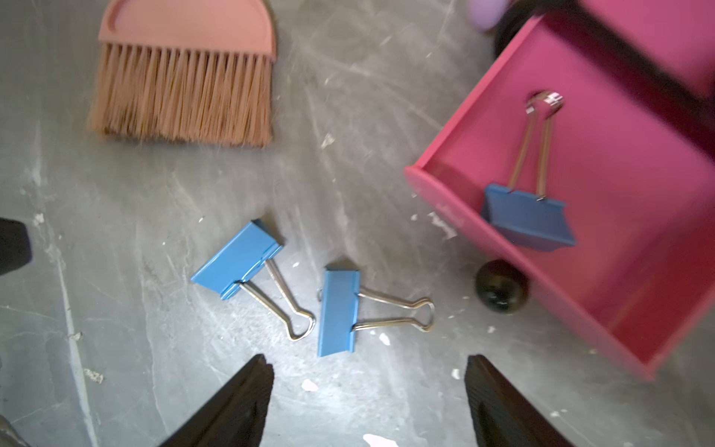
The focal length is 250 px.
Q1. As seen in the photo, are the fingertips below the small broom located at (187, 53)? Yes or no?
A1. yes

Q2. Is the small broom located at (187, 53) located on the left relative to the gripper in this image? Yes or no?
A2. yes

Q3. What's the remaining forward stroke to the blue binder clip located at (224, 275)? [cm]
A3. 7.3

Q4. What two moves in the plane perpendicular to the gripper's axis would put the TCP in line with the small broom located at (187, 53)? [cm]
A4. left 12.8, up 11.0

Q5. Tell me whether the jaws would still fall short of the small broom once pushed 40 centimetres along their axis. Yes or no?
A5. no

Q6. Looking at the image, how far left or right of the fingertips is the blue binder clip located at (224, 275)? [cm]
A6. left 9.5

